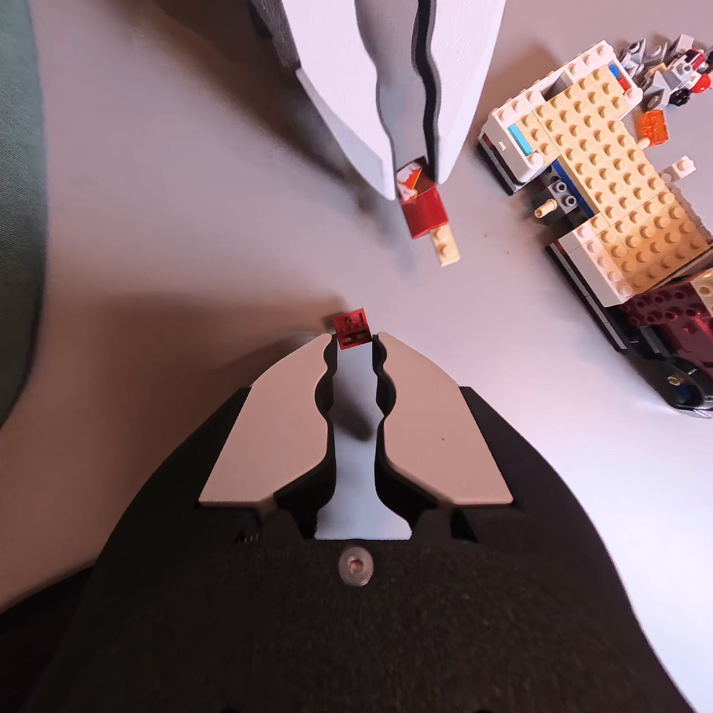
Operator: Guess how far the small red brick near x=352, y=328 is from the lens.
[a] 14.6cm [b] 27.4cm
Robot: a
Operator: Quick one: the surface at x=161, y=214 nearer the lens than the surface at x=322, y=405?
[a] Yes [b] No
Robot: b
Operator: Need depth of the surface at x=697, y=212 from the camera.
[a] 15.8cm [b] 9.3cm
Robot: a
Operator: Determine the distance from the surface at x=697, y=212 to the small red brick near x=352, y=328.
[a] 76.7cm [b] 38.4cm [c] 19.3cm
Robot: c
Operator: The surface at x=88, y=123 is how far from the surface at x=329, y=153?
[a] 12.9cm [b] 1.7cm [c] 6.6cm [d] 3.4cm
Robot: a
Operator: How far does the surface at x=686, y=430 lie from the point of view of this shot?
[a] 15.4cm [b] 9.1cm
Robot: a
Operator: At what distance from the camera does the surface at x=88, y=123 appear?
[a] 3.9cm [b] 15.9cm [c] 32.2cm [d] 7.8cm
Robot: b
Operator: Report the depth value at the surface at x=78, y=269.
[a] 8.6cm [b] 15.7cm [c] 4.7cm
Robot: b
